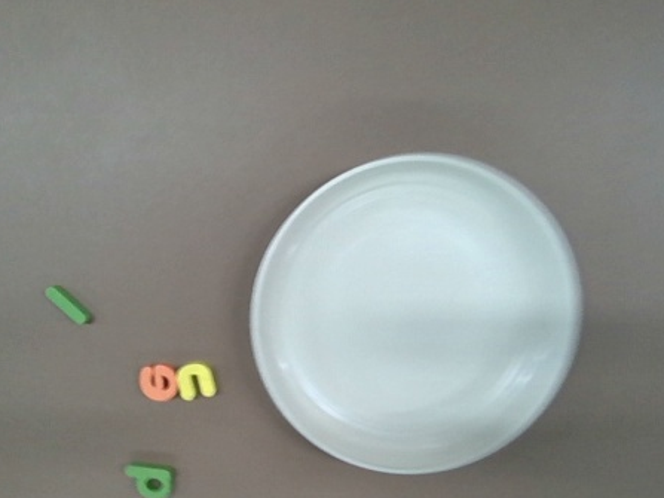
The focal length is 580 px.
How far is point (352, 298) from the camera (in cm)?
37.1
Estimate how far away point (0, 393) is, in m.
0.401
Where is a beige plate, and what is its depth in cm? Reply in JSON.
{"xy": [416, 312], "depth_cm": 37.2}
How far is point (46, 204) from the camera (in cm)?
37.2
